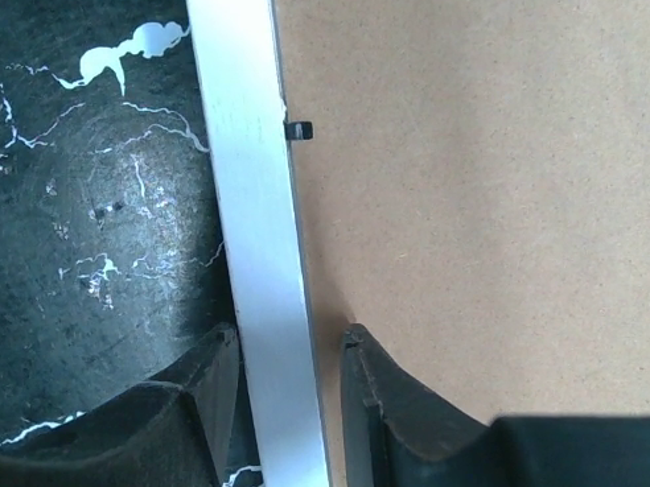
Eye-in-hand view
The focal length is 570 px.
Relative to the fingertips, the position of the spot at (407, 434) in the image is lower.
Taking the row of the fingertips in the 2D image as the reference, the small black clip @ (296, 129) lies above it.
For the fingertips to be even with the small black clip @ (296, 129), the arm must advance 3 centimetres.
